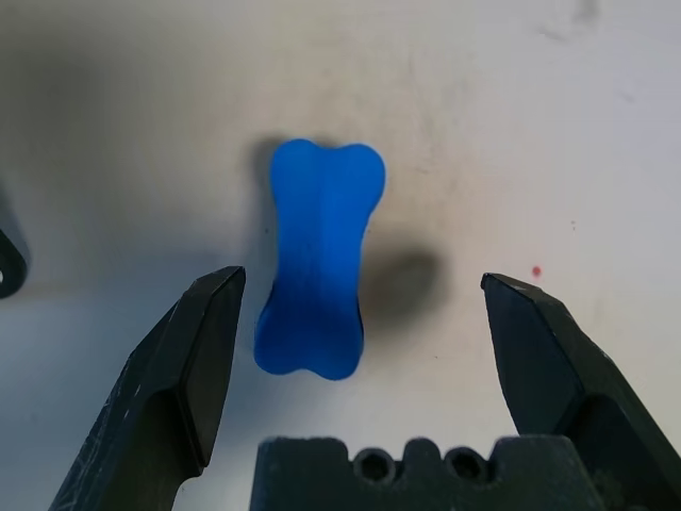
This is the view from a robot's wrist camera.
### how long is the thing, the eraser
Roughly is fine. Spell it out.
six centimetres

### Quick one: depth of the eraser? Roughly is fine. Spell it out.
twelve centimetres

